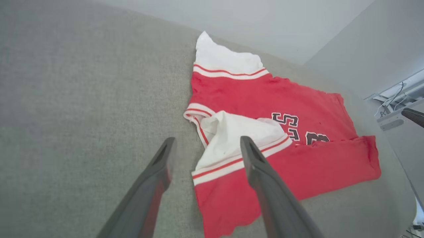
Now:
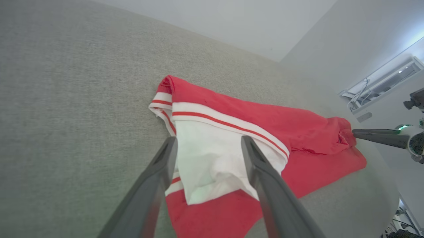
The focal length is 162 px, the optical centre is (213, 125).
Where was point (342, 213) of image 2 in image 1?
[346, 217]
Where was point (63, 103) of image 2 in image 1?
[123, 109]
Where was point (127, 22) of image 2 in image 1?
[166, 35]
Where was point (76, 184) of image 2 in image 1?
[133, 170]
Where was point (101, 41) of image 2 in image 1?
[146, 55]
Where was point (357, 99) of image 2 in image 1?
[389, 104]
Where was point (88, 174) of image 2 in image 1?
[141, 163]
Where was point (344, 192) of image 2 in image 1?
[351, 199]
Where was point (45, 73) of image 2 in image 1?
[108, 84]
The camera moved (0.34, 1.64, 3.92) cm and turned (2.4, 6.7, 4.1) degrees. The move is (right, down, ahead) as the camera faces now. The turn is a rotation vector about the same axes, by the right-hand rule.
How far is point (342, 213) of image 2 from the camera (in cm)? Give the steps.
In image 1: (346, 217)
Lens distortion: too large to triangulate
Depth ≈ 25.3 cm
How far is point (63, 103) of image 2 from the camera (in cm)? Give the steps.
In image 1: (123, 109)
Lens distortion: too large to triangulate
Depth ≈ 13.8 cm
